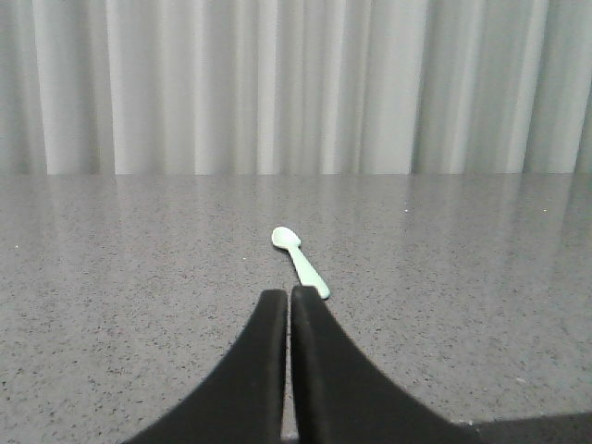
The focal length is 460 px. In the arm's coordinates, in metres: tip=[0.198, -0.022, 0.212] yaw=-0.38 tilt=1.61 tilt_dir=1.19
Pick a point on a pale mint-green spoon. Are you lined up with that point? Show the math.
Pale mint-green spoon: pixel (284, 238)
Where the gripper would land if lowered straight down: below the image
Offset right in the image ≈ 0.011 m
Offset up in the image ≈ 0.372 m
Image right, in the arm's axes = (cos(yaw), sin(yaw)) = (cos(-0.38), sin(-0.38)) = (0.929, -0.371)
Image up, in the arm's axes = (-sin(yaw), cos(yaw)) = (0.371, 0.929)
Move = offset right · image right + offset up · image up = 0.011 · (0.929, -0.371) + 0.372 · (0.371, 0.929) = (0.148, 0.342) m
Goal = tip + move = (0.198, -0.022) + (0.148, 0.342) = (0.346, 0.320) m
Distance to move = √(0.148² + 0.342²) = 0.373 m
Lined up (within 0.02 m)? 0.373 ≥ 0.02, so no
